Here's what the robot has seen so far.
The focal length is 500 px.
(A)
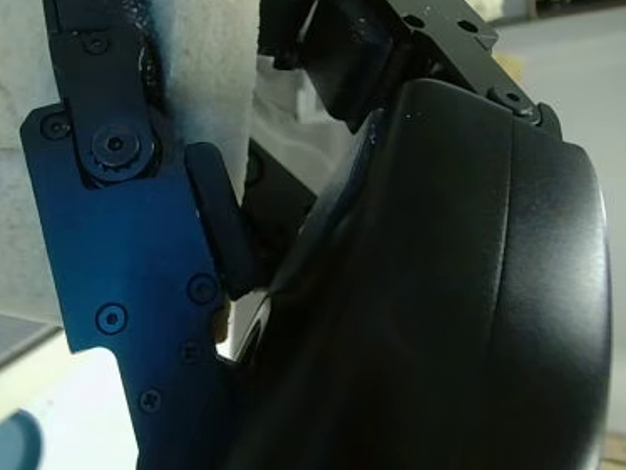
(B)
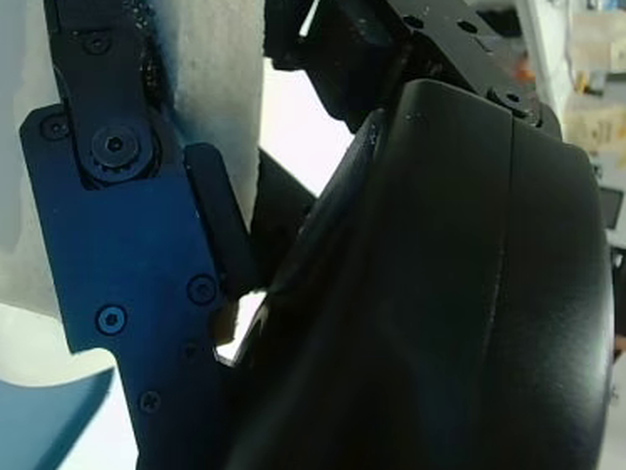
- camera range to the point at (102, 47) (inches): 2.9
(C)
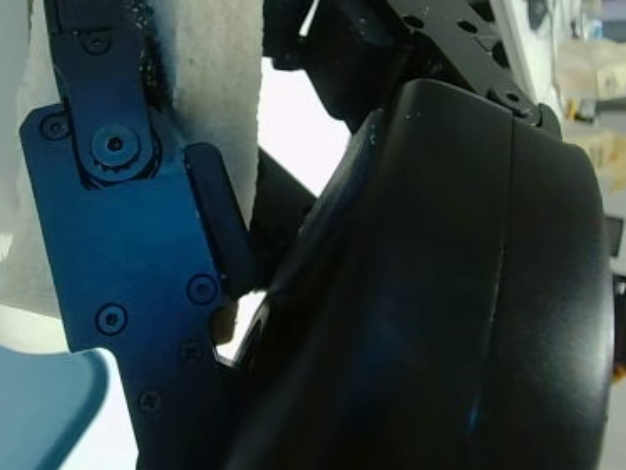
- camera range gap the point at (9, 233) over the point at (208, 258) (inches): 2.5
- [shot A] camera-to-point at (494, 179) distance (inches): 2.8
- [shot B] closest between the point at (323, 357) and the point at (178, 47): point at (323, 357)
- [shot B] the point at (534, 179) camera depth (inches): 2.9
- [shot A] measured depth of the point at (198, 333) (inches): 2.8
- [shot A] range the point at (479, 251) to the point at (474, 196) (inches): 0.3
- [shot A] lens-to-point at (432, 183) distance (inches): 2.7
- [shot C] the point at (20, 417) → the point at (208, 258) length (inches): 12.6
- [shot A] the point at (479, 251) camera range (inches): 2.6
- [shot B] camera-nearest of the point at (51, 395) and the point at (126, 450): point at (51, 395)
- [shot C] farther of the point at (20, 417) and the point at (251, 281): point at (20, 417)
